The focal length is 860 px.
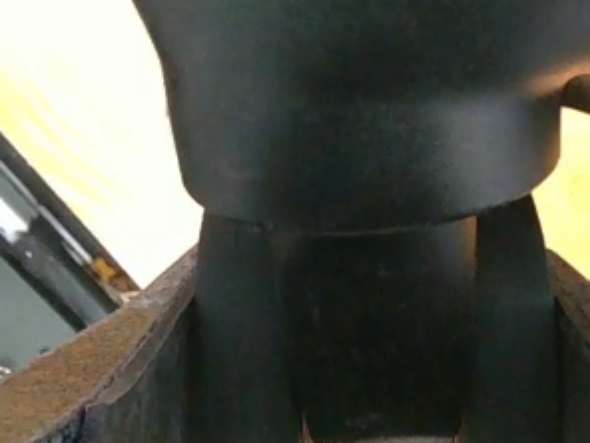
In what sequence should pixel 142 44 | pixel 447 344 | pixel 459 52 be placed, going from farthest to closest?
pixel 142 44
pixel 447 344
pixel 459 52

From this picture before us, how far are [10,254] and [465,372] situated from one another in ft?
0.83

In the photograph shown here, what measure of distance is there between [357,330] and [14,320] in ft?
0.83

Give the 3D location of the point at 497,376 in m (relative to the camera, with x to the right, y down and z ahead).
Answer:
(0.027, 0.021, 0.114)

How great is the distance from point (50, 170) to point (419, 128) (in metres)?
0.25

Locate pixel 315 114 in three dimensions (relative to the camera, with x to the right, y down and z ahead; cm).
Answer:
(0.3, -1.2, 9.8)

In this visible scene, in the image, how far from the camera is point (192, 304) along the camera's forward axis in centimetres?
11.9

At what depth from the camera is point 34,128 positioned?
1.036 feet

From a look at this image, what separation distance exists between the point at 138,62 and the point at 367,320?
0.21m

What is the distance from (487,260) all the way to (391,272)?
0.047 feet

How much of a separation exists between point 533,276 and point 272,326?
0.04 meters

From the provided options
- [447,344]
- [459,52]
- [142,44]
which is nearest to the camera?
[459,52]

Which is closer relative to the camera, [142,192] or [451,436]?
[451,436]

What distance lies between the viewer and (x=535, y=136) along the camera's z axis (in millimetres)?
104

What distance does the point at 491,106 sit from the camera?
3.86 inches

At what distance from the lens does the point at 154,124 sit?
31.6cm

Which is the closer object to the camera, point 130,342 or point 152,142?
point 130,342

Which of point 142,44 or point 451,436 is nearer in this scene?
point 451,436

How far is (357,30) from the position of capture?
9.0 centimetres

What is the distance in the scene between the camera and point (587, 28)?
91mm

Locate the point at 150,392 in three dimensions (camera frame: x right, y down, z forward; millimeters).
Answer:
(-15, 18, 96)

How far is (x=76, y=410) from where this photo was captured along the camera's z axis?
8.3cm

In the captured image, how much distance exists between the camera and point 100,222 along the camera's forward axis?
1.087 feet
